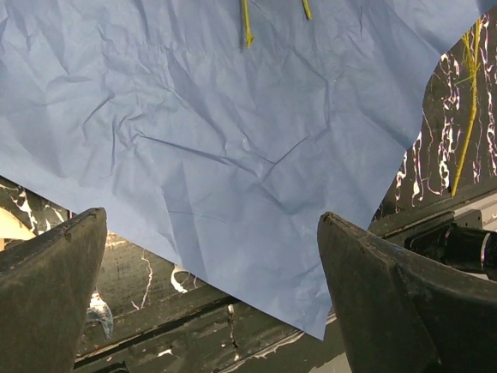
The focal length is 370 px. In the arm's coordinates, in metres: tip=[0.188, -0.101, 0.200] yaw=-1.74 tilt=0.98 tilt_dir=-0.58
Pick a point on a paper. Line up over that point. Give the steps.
Paper: at (72, 70)
Where the gripper would land: (100, 191)
Error right in the image ~ -0.020 m
Error up in the image ~ 0.096 m
Image right, in the arm's axes = (cos(yaw), sin(yaw)) = (cos(-1.74), sin(-1.74)) = (-0.168, -0.986)
Image up, in the arm's axes = (-sin(yaw), cos(yaw)) = (0.986, -0.168)
Move = error right * image right + error up * image up = -0.020 * (-0.168, -0.986) + 0.096 * (0.986, -0.168) = (0.098, 0.004) m
New position = tip + move = (0.188, -0.101) + (0.098, 0.004) = (0.286, -0.097) m
Distance to move = sqrt(0.098**2 + 0.004**2) = 0.098 m
Lined up to begin with (within 0.02 m)? 0.098 >= 0.02, so no
